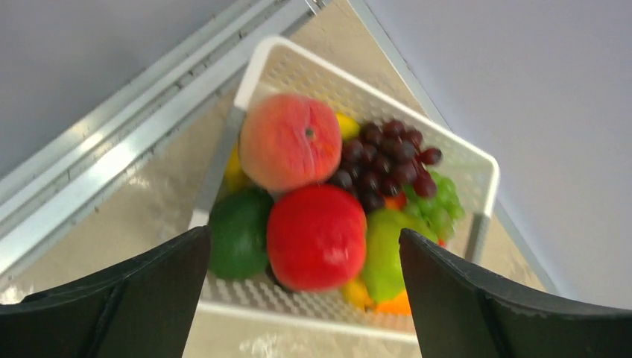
**If I wanted my jaws lined up with the spot located at [317, 235], how far would I slide sideways?**
0.005m right.

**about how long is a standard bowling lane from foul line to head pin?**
about 60 feet

**Relative to the hand, does the green pear located at [384, 250] fall on the left or right?**
Right.

**How much approach distance remains between the fingertips and the spot located at [317, 235]?**
Approximately 0.034m.

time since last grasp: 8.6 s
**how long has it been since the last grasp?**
8.6 seconds

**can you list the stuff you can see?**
i can see a white bin, a bunch of dark grapes, some green grapes, a big red round item, a peach-coloured one, a dark green one, a yellow-green one and two dark gripper fingers.

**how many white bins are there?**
there's one white bin.

**Distance from the jaw tips to the green pear located at [384, 250] along the approach axis?**
Approximately 0.048m.

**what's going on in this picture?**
a gripper with two dark fingers is above a container full of colourful fruit or fruit-like items.

